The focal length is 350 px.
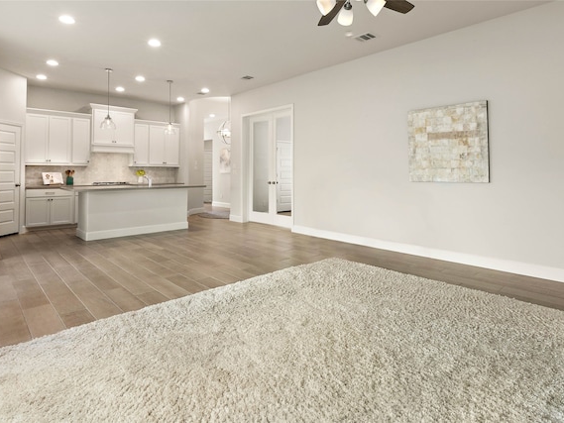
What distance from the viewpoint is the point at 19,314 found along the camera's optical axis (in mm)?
2707

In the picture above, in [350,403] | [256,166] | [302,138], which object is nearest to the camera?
[350,403]

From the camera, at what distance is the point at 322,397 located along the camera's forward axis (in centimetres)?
163

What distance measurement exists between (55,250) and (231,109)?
474cm

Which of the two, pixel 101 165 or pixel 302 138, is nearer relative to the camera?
pixel 302 138

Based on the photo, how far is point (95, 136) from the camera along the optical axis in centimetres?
780

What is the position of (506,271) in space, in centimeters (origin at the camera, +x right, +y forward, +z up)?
(262, 400, -71)

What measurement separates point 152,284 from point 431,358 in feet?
8.51

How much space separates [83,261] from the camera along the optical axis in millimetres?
4365

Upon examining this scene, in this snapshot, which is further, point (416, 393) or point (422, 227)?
point (422, 227)

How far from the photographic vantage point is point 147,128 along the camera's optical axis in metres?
8.77

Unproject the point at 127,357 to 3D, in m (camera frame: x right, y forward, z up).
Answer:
(-0.89, 2.02, -0.84)

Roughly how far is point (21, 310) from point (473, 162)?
15.8ft

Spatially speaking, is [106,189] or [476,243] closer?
[476,243]

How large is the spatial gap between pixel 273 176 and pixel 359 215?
2.52 meters

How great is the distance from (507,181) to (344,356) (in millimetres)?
3211

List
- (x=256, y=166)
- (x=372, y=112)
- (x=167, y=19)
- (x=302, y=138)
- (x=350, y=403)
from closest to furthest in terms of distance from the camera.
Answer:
(x=350, y=403) → (x=167, y=19) → (x=372, y=112) → (x=302, y=138) → (x=256, y=166)

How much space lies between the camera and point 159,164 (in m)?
9.05

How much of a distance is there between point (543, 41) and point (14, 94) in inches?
320

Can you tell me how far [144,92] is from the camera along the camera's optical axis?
8015 millimetres

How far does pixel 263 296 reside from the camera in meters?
3.03

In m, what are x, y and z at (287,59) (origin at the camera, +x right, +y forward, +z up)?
(0.10, 5.57, 2.44)

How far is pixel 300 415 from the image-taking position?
4.92 feet
